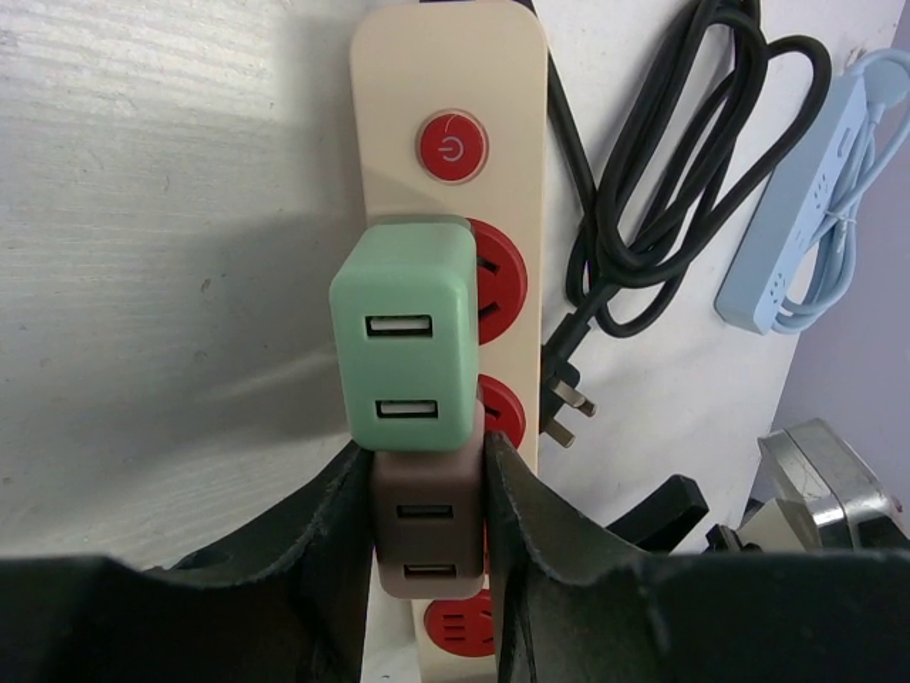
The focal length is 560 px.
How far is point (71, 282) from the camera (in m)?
0.118
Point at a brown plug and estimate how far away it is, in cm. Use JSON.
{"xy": [427, 535], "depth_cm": 12.2}
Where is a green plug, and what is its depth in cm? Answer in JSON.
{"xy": [403, 335], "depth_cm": 10.6}
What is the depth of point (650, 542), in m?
0.249
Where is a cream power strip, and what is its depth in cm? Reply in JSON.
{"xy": [452, 86], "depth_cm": 12.0}
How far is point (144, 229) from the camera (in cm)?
12.5
